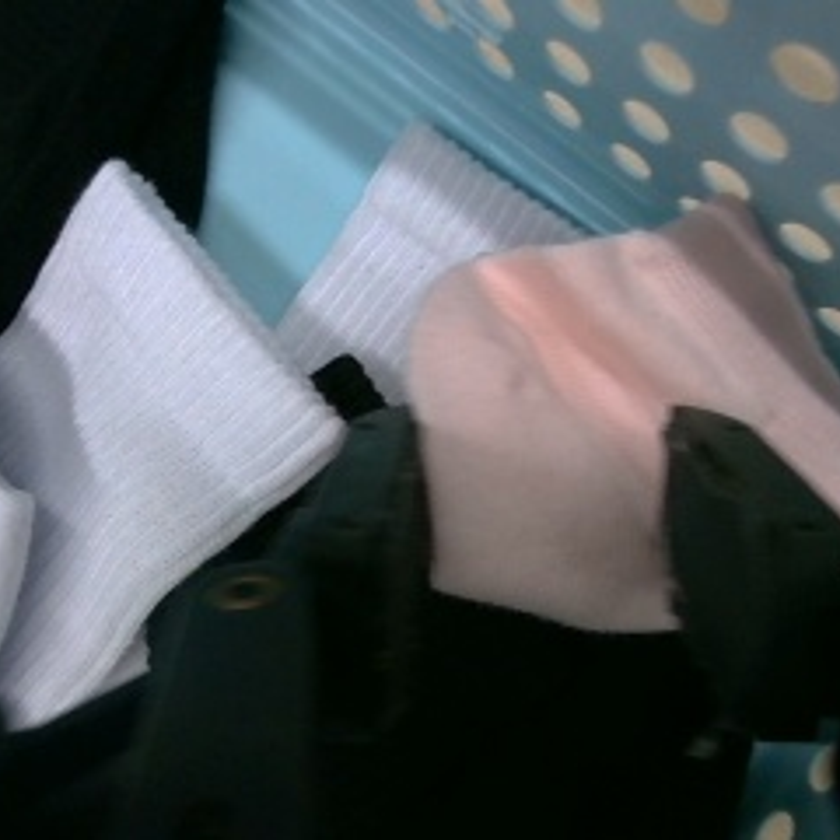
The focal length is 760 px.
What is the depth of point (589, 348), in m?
0.11
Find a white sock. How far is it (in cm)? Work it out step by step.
Location: (439, 215)
Edges: (365, 363), (496, 176)
Span in the image = sqrt((496 - 365)^2 + (363 - 176)^2) = 228 px
True span ≈ 4.4 cm
Depth = focal length * true span / span in the image = 760 * 4.4 / 228 = 14.7 cm
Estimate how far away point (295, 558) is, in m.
0.07
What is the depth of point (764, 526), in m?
0.07
